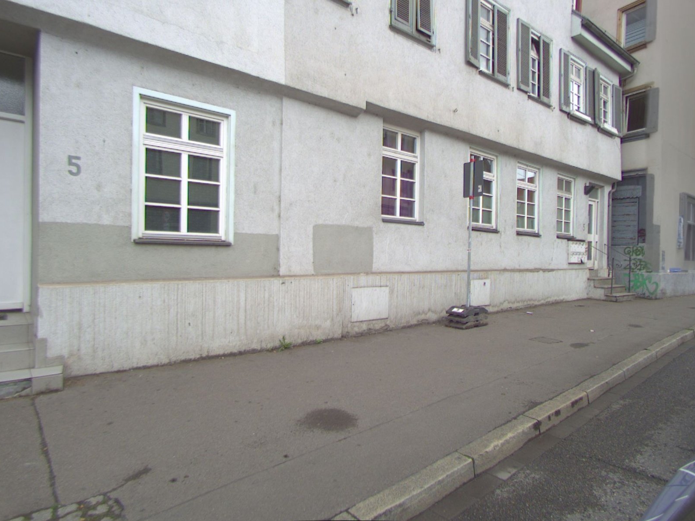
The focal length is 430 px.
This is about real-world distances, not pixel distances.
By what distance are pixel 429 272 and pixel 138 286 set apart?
496cm

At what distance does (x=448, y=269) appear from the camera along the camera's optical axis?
8395mm

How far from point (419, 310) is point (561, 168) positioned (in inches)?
264

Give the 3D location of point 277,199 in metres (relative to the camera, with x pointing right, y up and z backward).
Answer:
(-0.98, 0.82, -6.04)

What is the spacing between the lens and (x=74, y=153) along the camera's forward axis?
4.50 m

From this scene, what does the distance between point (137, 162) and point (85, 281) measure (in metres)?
1.39

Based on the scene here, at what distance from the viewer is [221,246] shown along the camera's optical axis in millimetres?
5513

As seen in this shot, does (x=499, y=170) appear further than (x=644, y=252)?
No

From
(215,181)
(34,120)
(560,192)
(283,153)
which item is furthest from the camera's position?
(560,192)

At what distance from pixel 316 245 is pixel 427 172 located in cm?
286

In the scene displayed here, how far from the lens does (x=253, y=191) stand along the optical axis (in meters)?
5.80

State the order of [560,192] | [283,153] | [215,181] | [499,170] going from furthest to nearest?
[560,192] > [499,170] > [283,153] > [215,181]

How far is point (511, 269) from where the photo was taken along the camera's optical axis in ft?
32.3

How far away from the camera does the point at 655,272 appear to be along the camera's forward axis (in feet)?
43.9

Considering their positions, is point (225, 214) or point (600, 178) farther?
point (600, 178)

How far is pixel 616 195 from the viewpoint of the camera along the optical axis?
14361 millimetres

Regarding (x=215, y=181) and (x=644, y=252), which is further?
(x=644, y=252)

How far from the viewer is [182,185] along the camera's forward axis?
524 centimetres

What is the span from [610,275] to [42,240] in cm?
1399

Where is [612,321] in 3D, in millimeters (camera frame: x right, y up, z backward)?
(5212, -1165, -8516)

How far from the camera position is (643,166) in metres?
13.5

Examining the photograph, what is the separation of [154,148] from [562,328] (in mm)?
7104

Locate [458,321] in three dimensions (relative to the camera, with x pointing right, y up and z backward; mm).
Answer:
(1986, -1051, -7782)
